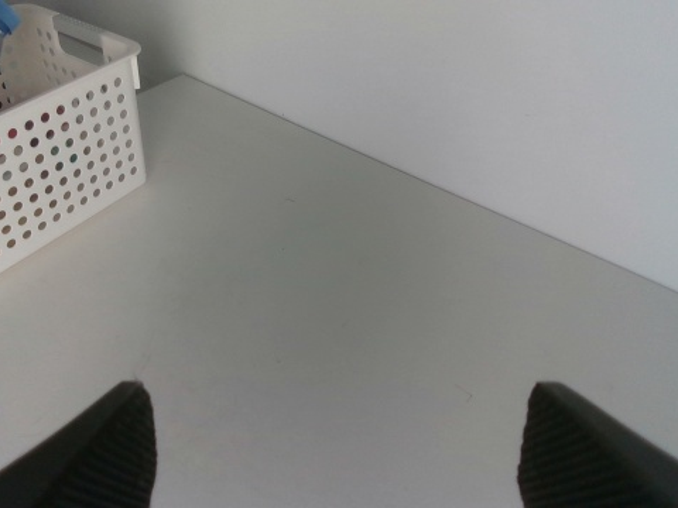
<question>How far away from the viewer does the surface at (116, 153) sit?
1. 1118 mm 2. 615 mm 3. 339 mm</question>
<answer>2. 615 mm</answer>
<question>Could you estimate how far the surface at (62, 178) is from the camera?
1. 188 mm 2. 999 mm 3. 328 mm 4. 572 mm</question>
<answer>4. 572 mm</answer>
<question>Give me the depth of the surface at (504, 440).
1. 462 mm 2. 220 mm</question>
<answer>1. 462 mm</answer>
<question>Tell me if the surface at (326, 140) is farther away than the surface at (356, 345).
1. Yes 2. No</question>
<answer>1. Yes</answer>
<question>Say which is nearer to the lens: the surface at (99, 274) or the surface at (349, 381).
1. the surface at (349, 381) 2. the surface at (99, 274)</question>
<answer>1. the surface at (349, 381)</answer>
